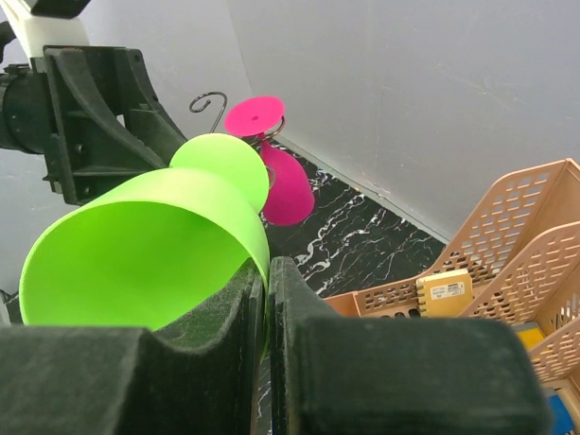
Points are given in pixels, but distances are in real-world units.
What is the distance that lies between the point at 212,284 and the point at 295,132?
0.772m

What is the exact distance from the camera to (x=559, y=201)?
439mm

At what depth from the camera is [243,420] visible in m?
0.087

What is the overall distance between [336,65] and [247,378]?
2.224 ft

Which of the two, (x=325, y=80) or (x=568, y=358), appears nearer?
(x=568, y=358)

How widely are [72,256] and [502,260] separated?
589 millimetres

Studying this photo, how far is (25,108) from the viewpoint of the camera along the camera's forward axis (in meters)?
0.252

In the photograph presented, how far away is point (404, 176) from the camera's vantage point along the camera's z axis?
0.711m

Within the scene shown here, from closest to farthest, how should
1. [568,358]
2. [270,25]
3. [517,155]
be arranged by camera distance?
[568,358] → [517,155] → [270,25]

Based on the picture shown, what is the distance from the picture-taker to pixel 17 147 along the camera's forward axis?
0.896ft

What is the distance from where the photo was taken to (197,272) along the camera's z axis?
18.7cm

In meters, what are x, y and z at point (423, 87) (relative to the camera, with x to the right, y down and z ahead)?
(0.203, -0.198, 0.568)

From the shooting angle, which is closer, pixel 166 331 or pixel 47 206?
pixel 166 331

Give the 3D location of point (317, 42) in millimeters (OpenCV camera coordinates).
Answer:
(50, -321, 681)

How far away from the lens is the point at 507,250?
539mm

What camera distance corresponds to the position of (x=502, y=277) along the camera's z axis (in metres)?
0.420

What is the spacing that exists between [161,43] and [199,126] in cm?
21.2
